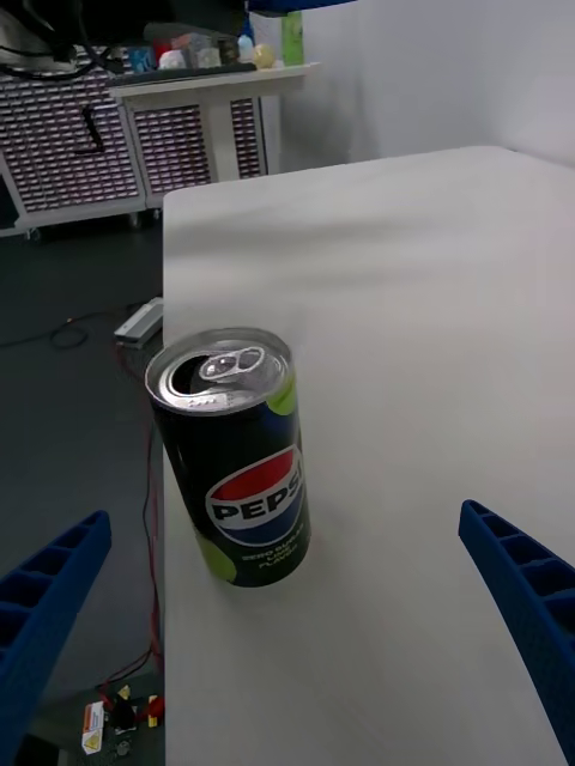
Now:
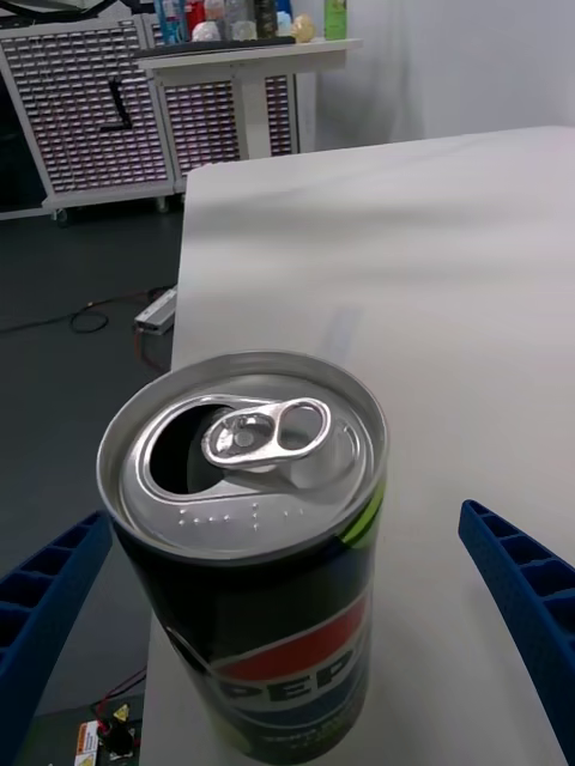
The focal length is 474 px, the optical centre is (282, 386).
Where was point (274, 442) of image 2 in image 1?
[236, 367]
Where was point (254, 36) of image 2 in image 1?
[218, 63]
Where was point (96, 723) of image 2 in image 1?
[101, 702]
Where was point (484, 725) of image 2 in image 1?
[381, 559]
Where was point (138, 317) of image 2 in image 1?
[117, 331]
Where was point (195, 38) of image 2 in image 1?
[162, 66]
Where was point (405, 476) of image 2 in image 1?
[340, 424]
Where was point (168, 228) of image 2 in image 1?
[142, 243]
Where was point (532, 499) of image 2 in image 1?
[427, 433]
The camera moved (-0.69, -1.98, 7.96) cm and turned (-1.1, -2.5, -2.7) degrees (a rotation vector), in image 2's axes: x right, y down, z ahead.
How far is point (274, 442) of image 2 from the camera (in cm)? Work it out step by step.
Match in image 1: (236, 367)
Lens distortion: small
Without the rotation = (236, 367) rotated by (1.1, 2.5, 2.7) degrees = (258, 356)
Parallax in y = 356 − 442 = -86 px
Pixels from centre = 356 − 386 = -30 px
Depth = (focal length × move down − pixels from centre × move ahead) / parallax = (474 × (-1.98) − (-30) × 7.96) / (-86) = (-938.52 − (-238.8)) / (-86) = -699.72 / (-86) = 8.1 cm
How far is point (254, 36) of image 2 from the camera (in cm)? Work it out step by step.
Match in image 1: (218, 63)
Lens distortion: too large to triangulate
Depth ≈ 143.1 cm
